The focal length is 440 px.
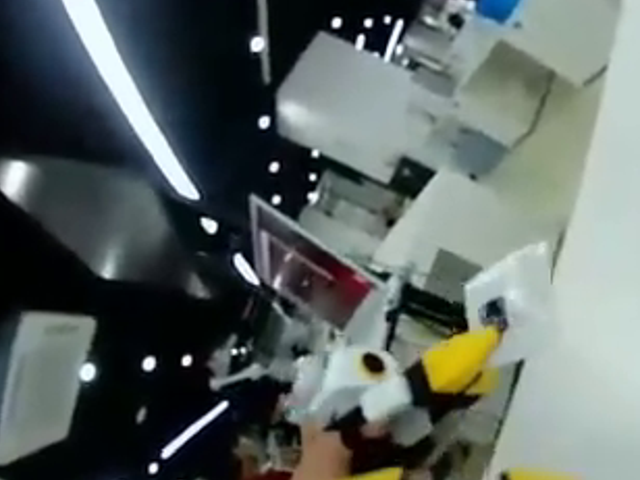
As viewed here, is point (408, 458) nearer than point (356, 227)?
Yes

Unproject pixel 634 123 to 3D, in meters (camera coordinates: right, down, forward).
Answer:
(0.404, -0.171, 0.456)

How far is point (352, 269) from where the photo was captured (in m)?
0.625

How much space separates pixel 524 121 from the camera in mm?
3251

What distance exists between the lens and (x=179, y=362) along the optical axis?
5123 mm

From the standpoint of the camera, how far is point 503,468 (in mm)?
422

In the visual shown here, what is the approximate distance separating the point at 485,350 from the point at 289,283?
0.641 m

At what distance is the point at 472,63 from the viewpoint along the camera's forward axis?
3.024 metres

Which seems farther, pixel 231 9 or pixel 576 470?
pixel 231 9

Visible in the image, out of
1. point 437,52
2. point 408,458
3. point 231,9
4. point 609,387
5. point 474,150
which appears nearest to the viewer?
point 408,458

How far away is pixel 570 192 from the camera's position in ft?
6.956

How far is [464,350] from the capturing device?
231 millimetres

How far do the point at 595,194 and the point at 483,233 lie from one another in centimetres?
152.1

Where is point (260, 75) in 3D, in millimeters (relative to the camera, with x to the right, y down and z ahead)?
(-714, -1720, 4403)

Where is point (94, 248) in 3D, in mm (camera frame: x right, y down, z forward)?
(-477, 5, 820)

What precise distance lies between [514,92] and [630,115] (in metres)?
3.212

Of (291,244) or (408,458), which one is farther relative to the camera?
(291,244)

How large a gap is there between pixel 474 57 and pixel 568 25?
0.894 meters

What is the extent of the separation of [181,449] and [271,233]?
17.801 feet

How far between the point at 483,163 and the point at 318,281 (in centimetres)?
369.8

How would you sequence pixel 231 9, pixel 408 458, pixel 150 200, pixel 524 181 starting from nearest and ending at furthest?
1. pixel 408 458
2. pixel 150 200
3. pixel 524 181
4. pixel 231 9

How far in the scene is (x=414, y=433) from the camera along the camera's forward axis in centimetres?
25.9

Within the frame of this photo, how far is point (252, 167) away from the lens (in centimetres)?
539.7
